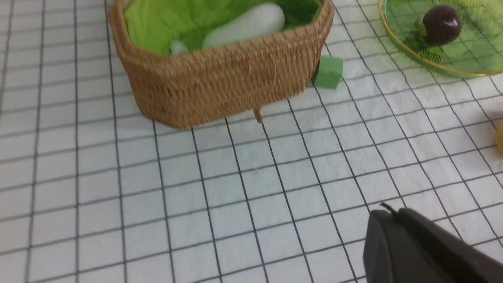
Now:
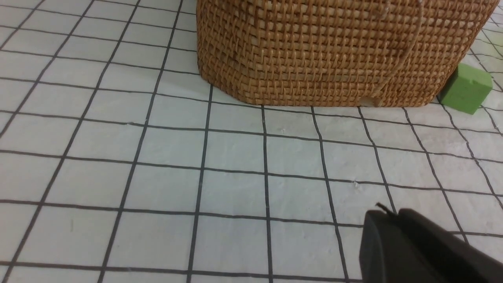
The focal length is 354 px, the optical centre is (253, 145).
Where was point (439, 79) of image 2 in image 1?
[305, 79]
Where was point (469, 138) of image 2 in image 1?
[330, 112]
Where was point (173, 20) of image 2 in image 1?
[108, 67]
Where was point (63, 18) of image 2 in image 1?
[28, 92]
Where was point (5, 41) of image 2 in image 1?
out of view
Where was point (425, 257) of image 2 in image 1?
on the gripper
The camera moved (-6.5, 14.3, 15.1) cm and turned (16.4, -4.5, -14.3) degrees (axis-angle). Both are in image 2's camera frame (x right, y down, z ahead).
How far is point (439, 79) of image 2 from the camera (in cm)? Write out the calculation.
Same point in image 1: (305, 79)
Lens distortion: small
With the camera's turn undone = (305, 79) rotated by (-16.4, 4.5, 14.3) degrees = (335, 199)
Parallax in y = 199 - 79 = 120 px
Pixels from centre = 199 - 145 = 54 px
Depth = (focal length × move down - pixels from centre × move ahead) / parallax = (354 × 14.3 - 54 × 15.1) / 120 = (5062.2 - 815.4) / 120 = 4246.8 / 120 = 35.4 cm
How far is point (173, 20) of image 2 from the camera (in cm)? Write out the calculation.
Same point in image 1: (108, 67)
Lens distortion: small
With the camera's turn undone = (108, 67) rotated by (-16.4, 4.5, 14.3) degrees = (154, 141)
Parallax in y = 141 - 20 = 121 px
Pixels from centre = 141 - 145 = -4 px
Depth = (focal length × move down - pixels from centre × move ahead) / parallax = (354 × 14.3 - (-4) × 15.1) / 121 = (5062.2 - (-60.4)) / 121 = 5122.6 / 121 = 42.3 cm
